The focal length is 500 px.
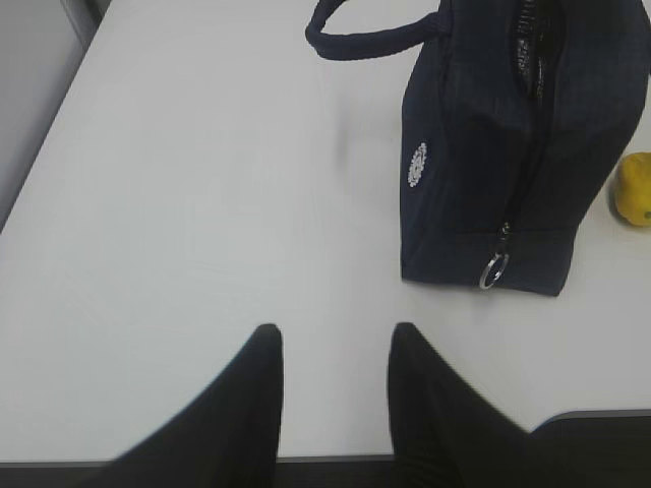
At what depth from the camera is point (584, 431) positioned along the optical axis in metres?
0.321

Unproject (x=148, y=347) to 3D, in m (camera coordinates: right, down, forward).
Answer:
(-0.139, 0.094, 0.395)

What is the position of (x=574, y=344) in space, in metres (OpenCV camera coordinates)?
(0.182, 0.085, 0.369)

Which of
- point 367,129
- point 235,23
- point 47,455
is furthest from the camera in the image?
point 235,23

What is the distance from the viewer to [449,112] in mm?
301

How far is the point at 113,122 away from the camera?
57.1cm

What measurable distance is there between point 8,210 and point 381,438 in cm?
42.7

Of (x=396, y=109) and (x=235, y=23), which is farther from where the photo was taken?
(x=235, y=23)

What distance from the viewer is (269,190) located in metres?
0.487

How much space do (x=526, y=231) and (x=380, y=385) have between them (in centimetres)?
14.9

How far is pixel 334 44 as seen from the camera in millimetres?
345

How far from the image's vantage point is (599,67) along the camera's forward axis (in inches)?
10.87

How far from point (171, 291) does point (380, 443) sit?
0.210 metres

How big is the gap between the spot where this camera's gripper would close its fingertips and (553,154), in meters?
0.232

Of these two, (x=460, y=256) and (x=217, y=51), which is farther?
(x=217, y=51)

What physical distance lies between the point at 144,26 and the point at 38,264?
1.279 ft

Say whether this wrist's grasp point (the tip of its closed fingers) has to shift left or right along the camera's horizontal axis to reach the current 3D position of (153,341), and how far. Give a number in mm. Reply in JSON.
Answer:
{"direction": "left", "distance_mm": 139}

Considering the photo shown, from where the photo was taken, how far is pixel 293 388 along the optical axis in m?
0.365

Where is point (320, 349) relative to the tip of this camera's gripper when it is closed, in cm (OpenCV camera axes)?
(-0.6, 5.8, 26.2)

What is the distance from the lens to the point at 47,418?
36.7 centimetres

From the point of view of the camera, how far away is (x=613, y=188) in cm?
45.6

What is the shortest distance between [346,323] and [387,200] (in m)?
0.131

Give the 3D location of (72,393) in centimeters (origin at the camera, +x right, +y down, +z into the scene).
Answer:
(-18.8, 12.4, 37.7)

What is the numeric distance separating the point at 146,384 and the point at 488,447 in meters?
0.353

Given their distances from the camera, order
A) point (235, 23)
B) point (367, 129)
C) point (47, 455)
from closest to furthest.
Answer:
point (47, 455) → point (367, 129) → point (235, 23)

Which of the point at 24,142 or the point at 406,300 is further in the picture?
the point at 24,142

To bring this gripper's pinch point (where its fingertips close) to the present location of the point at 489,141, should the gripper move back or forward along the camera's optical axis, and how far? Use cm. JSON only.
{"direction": "forward", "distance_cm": 17.6}
